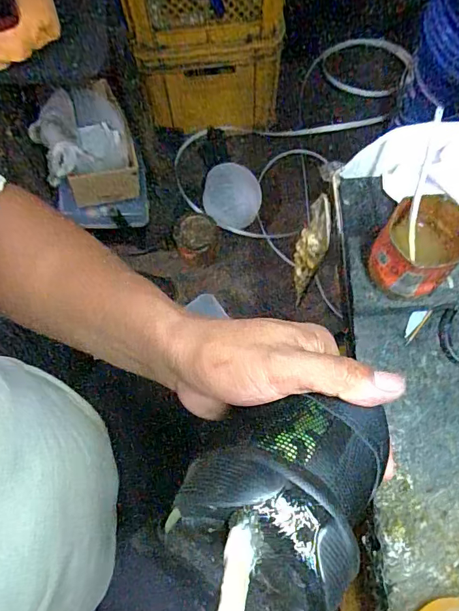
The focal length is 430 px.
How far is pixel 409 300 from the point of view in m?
0.47

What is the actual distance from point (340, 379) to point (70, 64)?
96.1 centimetres

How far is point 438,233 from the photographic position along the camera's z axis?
0.46 metres

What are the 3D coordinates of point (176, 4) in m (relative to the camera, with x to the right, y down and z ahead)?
(-0.103, -0.596, 1.069)

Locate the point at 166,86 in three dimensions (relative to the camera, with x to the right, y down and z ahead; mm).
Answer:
(-146, -503, 1211)

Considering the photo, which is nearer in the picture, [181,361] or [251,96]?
[181,361]

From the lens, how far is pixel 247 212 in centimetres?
125.1

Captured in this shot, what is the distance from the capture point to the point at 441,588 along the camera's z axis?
354 mm

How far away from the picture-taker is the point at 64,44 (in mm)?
927

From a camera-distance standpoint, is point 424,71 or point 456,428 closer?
point 456,428

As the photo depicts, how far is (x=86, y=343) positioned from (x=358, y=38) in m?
1.22

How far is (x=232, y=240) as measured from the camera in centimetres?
120.4

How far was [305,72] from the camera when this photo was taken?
129.6 centimetres

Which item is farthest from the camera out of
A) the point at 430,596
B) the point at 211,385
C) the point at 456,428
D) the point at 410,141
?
the point at 410,141

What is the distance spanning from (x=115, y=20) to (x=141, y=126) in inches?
9.91

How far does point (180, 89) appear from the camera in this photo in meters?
1.22

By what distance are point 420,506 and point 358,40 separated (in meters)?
1.20

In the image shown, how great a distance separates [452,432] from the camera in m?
0.42

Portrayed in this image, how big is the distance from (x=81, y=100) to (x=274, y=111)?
50.5 centimetres

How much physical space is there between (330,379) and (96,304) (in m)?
0.17

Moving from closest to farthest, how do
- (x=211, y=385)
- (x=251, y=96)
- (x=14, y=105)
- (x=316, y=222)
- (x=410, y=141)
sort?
1. (x=211, y=385)
2. (x=410, y=141)
3. (x=316, y=222)
4. (x=14, y=105)
5. (x=251, y=96)

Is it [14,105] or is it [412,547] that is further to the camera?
[14,105]

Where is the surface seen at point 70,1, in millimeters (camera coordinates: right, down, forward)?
(-267, -492, 885)
